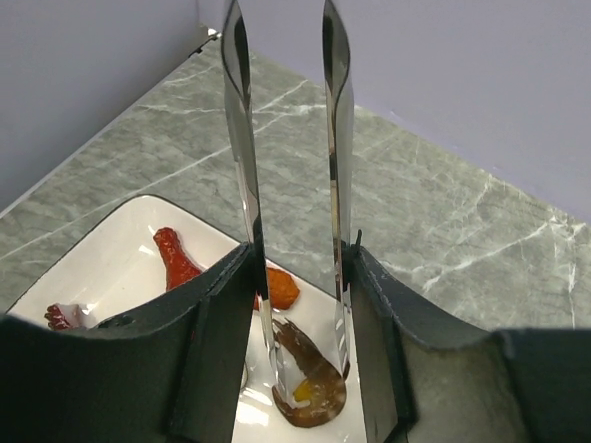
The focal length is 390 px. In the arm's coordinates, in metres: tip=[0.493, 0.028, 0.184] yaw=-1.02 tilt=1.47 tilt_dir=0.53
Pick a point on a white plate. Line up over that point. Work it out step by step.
White plate: at (101, 273)
Spot straight below the gripper: (266, 348)
Offset right in the picture ~ -0.120 m
Offset up in the picture ~ 0.041 m
Picture right, in the arm's axes = (cos(yaw), sin(yaw)) = (cos(-1.02), sin(-1.02)) = (0.523, -0.852)
Picture up, in the arm's axes = (-sin(yaw), cos(yaw)) = (0.852, 0.523)
Move = offset right * picture right + offset up * picture up = -0.120 * (0.523, -0.852) + 0.041 * (0.852, 0.523) = (-0.028, 0.124) m
Goal = tip + move = (0.493, 0.028) + (-0.028, 0.124) = (0.465, 0.152) m
Length of the move = sqrt((-0.028)**2 + 0.124**2) = 0.127 m
Lined up before moving (within 0.02 m)? 0.127 >= 0.02, so no
